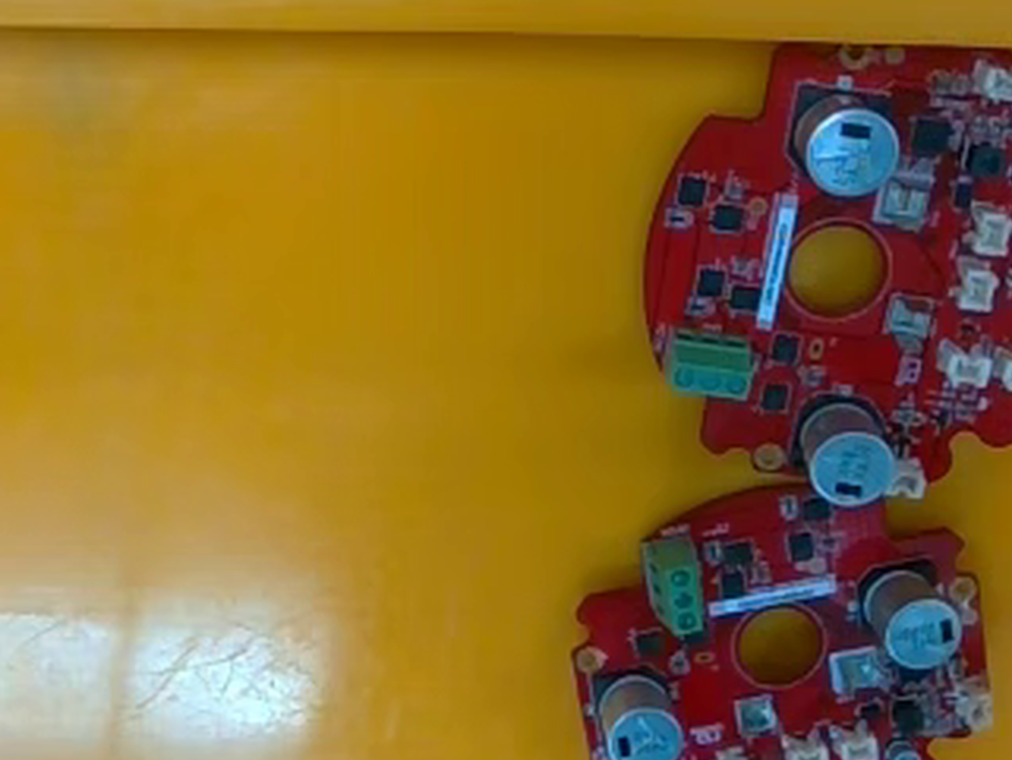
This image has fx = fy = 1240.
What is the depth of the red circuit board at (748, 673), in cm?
27.7
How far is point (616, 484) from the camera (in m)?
0.270
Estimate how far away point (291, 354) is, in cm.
25.6
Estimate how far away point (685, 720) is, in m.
0.279
